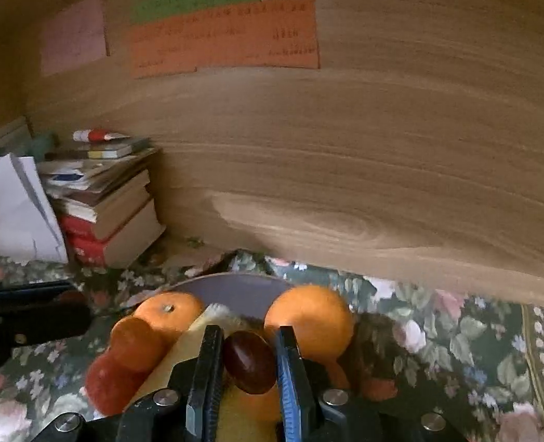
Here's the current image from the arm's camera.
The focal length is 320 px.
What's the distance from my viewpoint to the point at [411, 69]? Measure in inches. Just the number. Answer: 8.5
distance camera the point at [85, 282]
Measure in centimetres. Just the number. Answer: 27.9
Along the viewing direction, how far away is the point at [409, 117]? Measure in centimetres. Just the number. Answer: 23.7
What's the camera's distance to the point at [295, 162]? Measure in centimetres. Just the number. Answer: 29.6
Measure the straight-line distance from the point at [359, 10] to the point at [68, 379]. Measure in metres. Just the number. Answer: 0.382
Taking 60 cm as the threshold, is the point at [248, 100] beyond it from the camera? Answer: no
